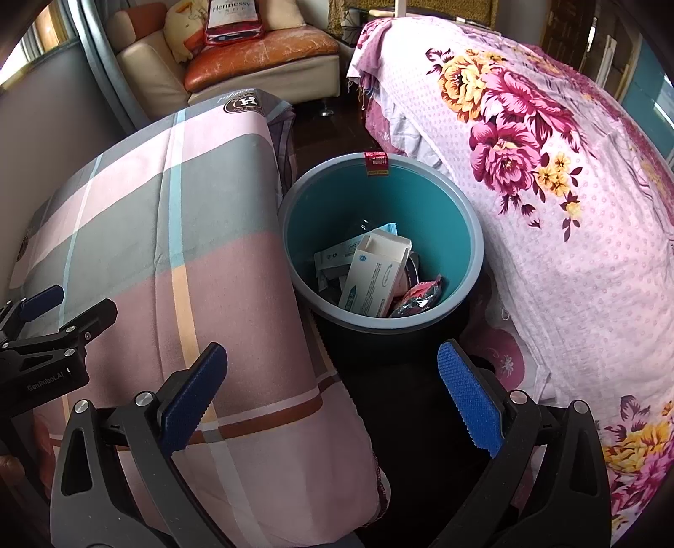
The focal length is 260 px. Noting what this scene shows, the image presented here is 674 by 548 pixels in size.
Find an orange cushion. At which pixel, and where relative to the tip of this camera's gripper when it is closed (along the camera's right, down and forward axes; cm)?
(260,55), offset (-27.6, -86.6, 57.5)

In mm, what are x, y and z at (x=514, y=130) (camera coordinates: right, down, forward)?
(228, -178, 229)

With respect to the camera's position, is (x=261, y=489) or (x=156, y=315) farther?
(x=156, y=315)

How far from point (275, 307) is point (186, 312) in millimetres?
74

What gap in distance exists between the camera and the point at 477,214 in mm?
347

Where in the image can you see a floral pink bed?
[568,189]

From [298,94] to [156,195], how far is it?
928 mm

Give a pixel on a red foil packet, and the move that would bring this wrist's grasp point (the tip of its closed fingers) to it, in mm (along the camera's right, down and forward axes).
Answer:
[421,294], offset (106, -9, 172)

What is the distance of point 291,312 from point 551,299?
0.976 ft

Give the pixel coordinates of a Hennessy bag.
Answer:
(232,16)

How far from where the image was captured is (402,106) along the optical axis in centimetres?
43.2

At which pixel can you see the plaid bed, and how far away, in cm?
[168, 210], 22.9 cm

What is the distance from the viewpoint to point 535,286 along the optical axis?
25.2 centimetres

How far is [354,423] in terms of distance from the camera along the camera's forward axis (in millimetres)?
222

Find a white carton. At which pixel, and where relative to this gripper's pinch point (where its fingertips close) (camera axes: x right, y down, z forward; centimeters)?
(375, 269), offset (5.2, -4.0, 19.2)

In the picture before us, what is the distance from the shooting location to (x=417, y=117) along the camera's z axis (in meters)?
0.408

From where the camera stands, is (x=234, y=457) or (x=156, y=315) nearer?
(x=234, y=457)

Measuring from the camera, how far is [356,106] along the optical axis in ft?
3.689

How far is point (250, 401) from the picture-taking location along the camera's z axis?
0.150 metres

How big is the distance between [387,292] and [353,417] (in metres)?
0.162

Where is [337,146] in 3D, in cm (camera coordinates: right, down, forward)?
(2.0, -52.5, 100.1)

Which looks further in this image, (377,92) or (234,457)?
(377,92)

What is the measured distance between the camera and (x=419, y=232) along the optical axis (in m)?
0.388
